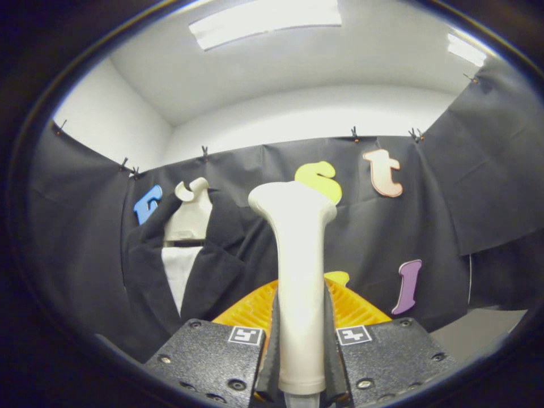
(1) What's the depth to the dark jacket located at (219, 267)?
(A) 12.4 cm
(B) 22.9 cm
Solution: B
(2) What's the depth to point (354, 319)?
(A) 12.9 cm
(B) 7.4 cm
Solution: B
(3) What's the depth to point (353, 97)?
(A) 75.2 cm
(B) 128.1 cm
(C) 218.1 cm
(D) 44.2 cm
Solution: B
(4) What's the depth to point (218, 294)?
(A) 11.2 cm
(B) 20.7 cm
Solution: B
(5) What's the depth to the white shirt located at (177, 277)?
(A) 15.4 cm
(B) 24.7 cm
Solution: B
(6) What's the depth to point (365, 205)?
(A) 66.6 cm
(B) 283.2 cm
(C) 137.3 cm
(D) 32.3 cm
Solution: A
